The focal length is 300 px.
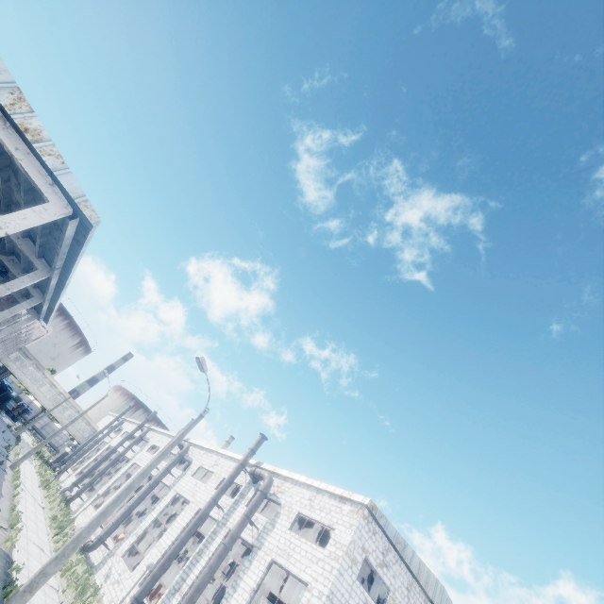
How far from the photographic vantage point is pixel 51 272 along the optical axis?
13.0m

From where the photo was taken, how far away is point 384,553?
16.2 metres

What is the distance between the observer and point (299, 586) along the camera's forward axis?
102ft

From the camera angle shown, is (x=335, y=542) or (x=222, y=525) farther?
(x=222, y=525)

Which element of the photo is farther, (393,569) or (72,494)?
(72,494)

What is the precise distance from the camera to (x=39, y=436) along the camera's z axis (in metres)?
66.8

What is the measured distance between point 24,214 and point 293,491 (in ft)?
63.8

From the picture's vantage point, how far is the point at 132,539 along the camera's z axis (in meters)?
23.4

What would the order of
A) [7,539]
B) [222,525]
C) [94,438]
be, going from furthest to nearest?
1. [94,438]
2. [222,525]
3. [7,539]

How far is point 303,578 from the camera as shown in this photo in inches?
564

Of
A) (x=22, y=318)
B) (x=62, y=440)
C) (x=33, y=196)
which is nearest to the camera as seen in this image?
(x=33, y=196)

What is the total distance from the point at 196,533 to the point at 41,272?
47.8 m

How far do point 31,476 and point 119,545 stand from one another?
16024mm

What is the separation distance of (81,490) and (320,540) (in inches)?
1083

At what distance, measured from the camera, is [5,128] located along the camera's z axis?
8.03 meters

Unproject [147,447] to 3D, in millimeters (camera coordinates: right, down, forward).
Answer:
(-18889, 17849, 36969)

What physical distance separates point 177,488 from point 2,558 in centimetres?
1396

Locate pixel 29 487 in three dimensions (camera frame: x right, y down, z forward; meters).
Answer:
(-24.44, 16.65, 27.11)

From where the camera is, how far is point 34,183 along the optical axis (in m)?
8.31

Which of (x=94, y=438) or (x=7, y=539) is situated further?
(x=94, y=438)

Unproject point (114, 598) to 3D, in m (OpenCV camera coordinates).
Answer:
(-11.95, 18.93, 19.27)

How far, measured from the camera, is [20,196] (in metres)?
11.5

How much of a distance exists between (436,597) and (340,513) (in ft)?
28.9
